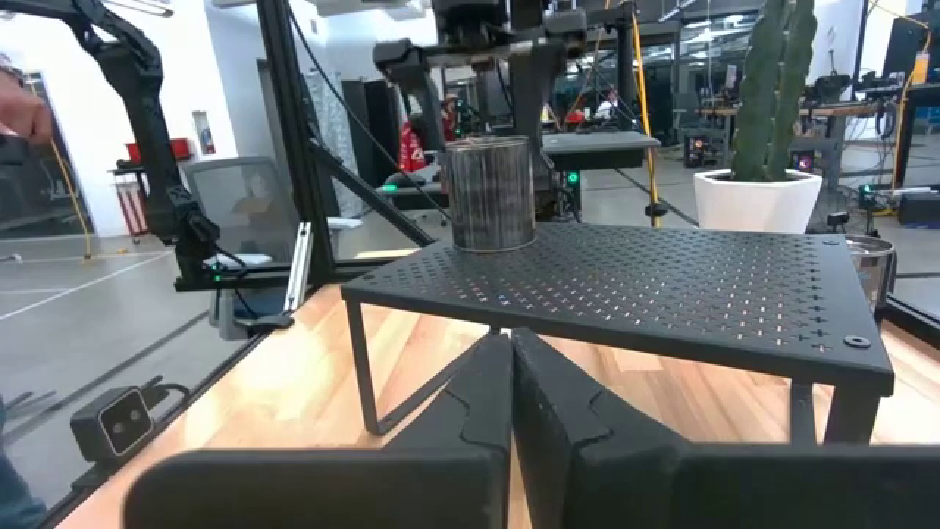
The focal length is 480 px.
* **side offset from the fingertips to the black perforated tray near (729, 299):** Right 13.9 cm.
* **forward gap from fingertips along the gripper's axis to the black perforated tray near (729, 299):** 15.2 cm.
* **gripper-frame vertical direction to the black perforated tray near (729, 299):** Down.
